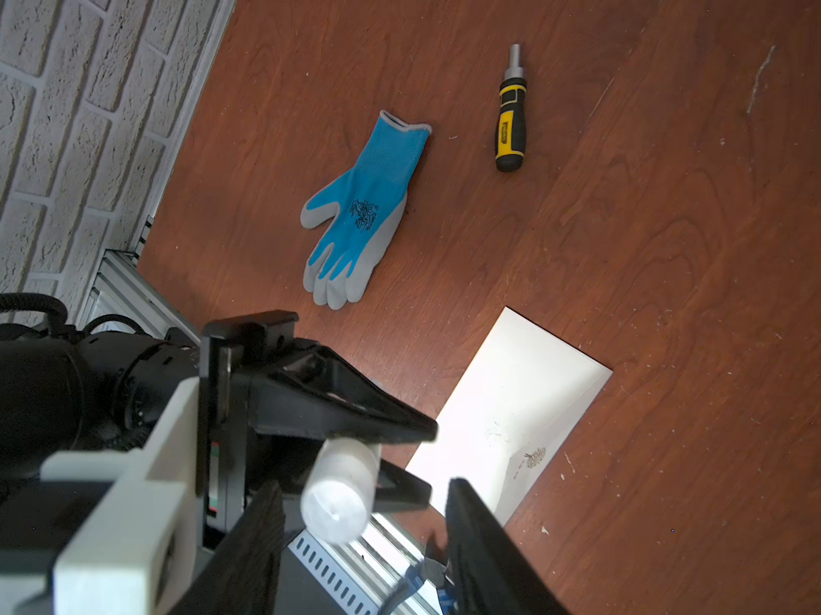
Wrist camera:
Q: Does the robot need to move its hand up or down, as its camera sees things, to point at the screwdriver located at (x=511, y=124)?
A: up
Q: Is the blue glove located at (x=361, y=210) within a radius of 300 millimetres around the gripper fingertips? Return a boolean.
A: false
Q: Camera distance of the screwdriver located at (x=511, y=124)? Measure in millimetres.
A: around 341 millimetres
